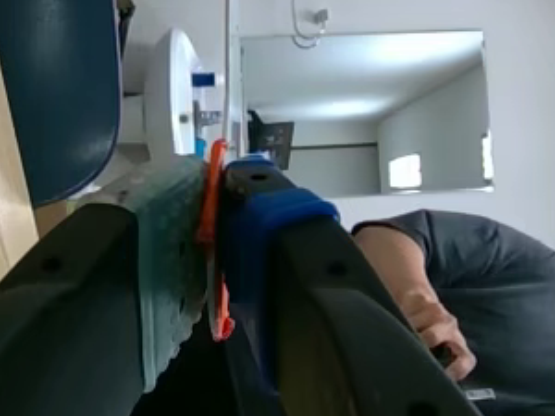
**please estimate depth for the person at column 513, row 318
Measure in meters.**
Maybe 1.14 meters.

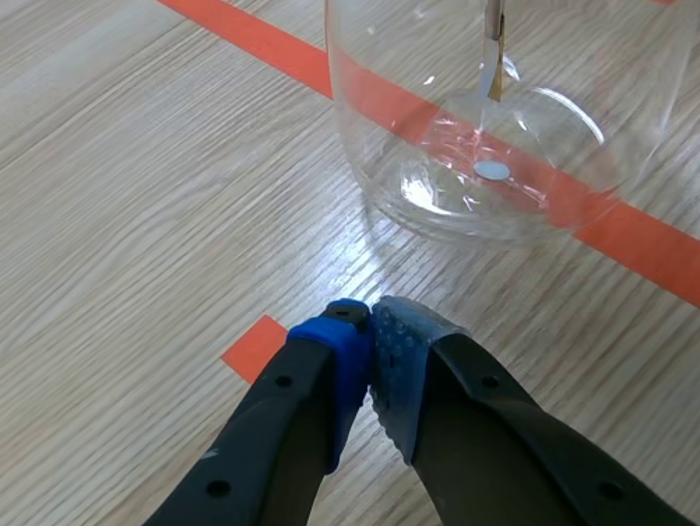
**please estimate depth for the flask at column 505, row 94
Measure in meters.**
Maybe 0.21 meters.

